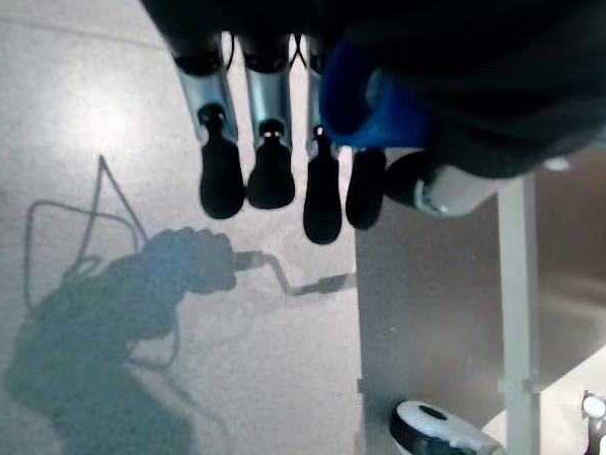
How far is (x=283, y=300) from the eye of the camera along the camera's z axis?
0.41m

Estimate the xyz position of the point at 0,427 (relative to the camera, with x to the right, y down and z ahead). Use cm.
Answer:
(-27.3, 18.1, 27.9)

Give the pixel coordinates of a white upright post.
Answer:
[516, 309]

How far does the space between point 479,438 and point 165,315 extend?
41.8cm

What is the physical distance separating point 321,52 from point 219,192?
0.05m

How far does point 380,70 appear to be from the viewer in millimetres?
69

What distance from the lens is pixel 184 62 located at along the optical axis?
102mm

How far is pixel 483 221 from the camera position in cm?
59.4

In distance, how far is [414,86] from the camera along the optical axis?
61 mm

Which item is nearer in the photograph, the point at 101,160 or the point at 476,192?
the point at 476,192

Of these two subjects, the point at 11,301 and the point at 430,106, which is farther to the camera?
the point at 11,301

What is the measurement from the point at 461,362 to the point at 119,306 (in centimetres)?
55.3

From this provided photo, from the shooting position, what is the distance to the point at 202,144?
0.11 meters

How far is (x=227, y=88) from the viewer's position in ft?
0.38

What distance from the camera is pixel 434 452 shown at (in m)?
0.39

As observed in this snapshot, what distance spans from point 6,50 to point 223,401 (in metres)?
0.42

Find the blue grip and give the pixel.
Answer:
(369, 110)

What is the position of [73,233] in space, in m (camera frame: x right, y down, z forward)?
(-0.224, 0.006, 0.317)

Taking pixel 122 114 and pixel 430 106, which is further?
pixel 122 114
